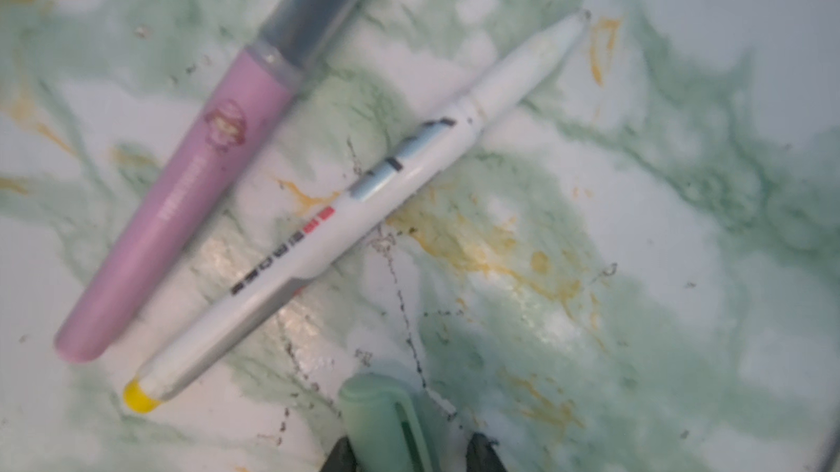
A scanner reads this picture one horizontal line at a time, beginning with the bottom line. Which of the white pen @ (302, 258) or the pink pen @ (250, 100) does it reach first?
the white pen
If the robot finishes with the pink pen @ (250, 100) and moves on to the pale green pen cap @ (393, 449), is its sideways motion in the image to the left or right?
right
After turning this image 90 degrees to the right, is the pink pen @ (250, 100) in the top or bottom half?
top
